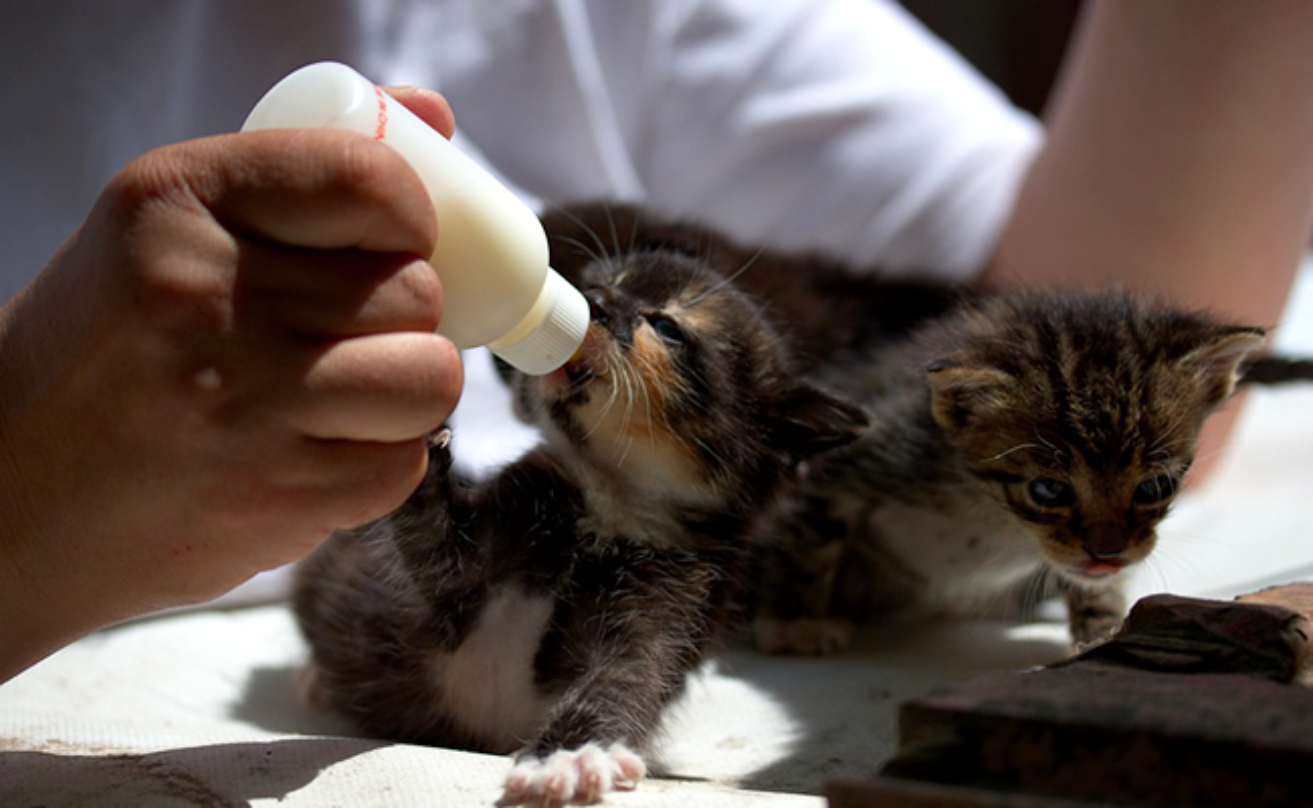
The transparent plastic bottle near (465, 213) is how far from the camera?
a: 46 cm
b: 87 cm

a: 46 cm

